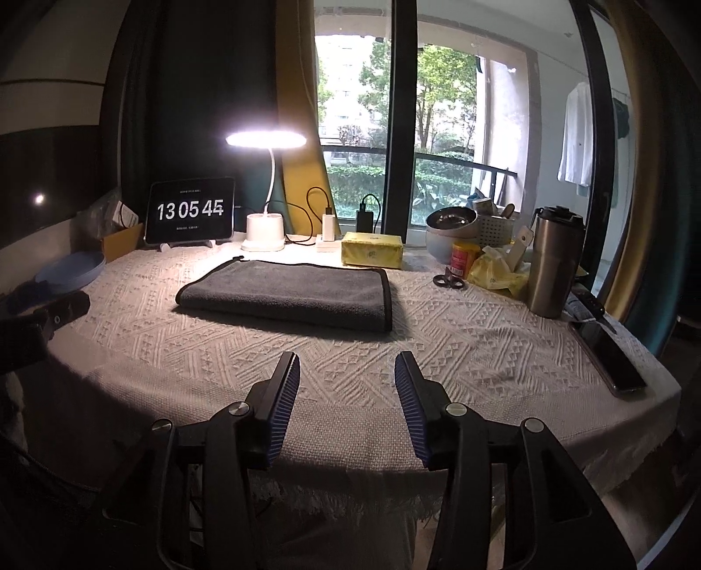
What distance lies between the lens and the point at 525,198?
6.199ft

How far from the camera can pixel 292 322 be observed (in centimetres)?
33.0

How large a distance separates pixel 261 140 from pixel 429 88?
2.681 m

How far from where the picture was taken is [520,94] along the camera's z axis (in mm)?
1609

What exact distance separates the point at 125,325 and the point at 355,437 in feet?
1.088

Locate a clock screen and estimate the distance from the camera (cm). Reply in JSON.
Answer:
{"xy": [191, 211], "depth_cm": 60.2}

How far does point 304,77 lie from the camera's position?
47.1 centimetres

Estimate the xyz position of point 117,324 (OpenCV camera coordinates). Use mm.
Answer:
(-322, 52, 274)

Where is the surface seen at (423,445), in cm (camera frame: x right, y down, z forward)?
(2.3, 4.9, 7.1)

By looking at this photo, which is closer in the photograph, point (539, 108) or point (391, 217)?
point (391, 217)

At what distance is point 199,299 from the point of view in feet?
1.085

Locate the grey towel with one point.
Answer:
(289,294)

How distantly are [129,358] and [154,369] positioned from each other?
0.151 feet

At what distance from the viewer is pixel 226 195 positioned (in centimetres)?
63.5

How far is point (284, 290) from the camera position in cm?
38.7

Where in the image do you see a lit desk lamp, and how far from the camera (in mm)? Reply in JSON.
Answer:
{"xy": [265, 140], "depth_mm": 455}

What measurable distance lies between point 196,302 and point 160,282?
15.3 cm

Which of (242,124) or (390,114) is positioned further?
(390,114)

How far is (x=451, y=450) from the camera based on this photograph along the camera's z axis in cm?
6.4

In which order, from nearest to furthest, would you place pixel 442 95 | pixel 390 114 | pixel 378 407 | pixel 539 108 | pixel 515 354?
1. pixel 378 407
2. pixel 515 354
3. pixel 390 114
4. pixel 539 108
5. pixel 442 95

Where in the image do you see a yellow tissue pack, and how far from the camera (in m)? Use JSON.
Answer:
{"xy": [373, 249], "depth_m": 0.518}
